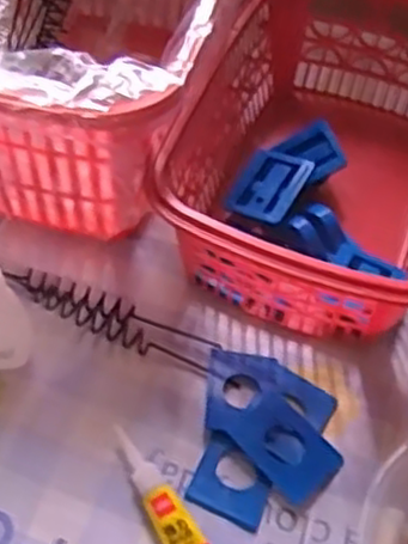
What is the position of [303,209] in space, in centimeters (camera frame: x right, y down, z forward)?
(5.2, -3.3, 43.1)

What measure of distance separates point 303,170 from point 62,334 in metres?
0.156

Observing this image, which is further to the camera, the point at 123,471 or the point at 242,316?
the point at 242,316

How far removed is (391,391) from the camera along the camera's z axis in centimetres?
39.3

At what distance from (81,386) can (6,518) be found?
0.067 m

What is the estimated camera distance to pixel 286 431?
0.375 m

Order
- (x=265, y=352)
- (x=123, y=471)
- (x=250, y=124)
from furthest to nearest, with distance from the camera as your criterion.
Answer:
(x=250, y=124)
(x=265, y=352)
(x=123, y=471)

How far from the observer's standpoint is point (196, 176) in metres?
0.421

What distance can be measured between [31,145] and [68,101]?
0.048m

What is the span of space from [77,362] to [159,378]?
0.040m

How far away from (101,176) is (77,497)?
14.2 centimetres

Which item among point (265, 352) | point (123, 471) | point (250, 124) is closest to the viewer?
point (123, 471)

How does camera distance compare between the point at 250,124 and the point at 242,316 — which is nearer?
the point at 242,316

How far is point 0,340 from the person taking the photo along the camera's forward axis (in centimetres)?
36.4

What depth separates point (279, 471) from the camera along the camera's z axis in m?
0.365

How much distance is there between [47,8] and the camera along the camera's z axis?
1.529 feet

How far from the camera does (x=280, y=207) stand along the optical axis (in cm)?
42.9

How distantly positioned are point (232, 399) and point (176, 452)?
0.036 meters

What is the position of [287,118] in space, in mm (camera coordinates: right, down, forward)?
(52, -95, 502)

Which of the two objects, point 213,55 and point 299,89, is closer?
point 213,55

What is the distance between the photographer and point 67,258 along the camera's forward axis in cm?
42.7

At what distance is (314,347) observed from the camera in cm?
40.7

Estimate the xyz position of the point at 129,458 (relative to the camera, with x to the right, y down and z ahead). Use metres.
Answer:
(-0.032, 0.080, 0.360)
